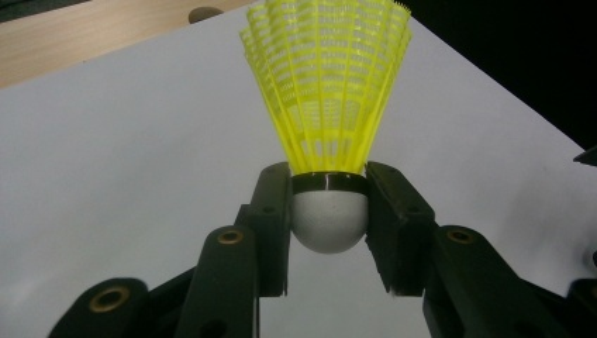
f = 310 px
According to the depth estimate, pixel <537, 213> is 325 mm from the camera.
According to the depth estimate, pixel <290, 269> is 238 mm from the camera.
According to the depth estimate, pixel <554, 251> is 307 mm from the camera.
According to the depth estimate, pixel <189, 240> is 230 mm from the camera.
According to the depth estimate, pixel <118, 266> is 210 mm from the camera.
